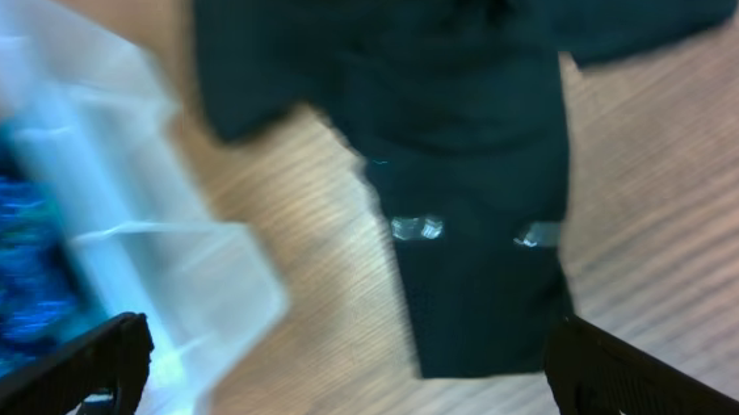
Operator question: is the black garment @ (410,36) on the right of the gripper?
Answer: yes
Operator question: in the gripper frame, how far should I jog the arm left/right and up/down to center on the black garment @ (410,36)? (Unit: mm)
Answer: right 32 millimeters; up 48 millimeters
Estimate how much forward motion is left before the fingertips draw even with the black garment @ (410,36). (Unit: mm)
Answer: 159 millimeters
